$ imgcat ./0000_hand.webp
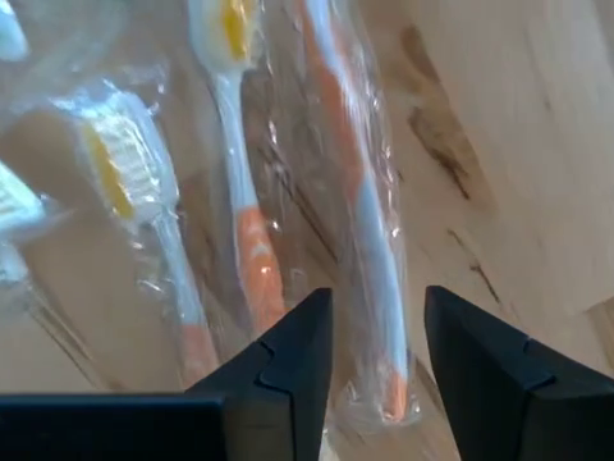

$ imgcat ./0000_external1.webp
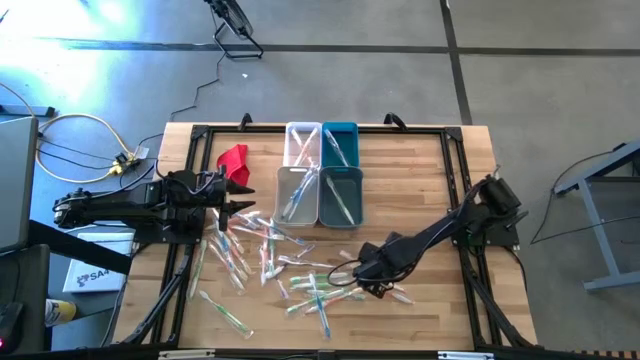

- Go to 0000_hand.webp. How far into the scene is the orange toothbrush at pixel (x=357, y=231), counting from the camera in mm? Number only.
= 119
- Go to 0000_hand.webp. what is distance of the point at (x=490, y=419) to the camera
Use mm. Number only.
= 66
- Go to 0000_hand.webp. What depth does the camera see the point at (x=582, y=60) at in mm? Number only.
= 107
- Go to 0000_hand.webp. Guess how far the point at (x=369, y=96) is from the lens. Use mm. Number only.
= 110
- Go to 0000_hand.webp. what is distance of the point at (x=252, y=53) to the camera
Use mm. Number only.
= 106
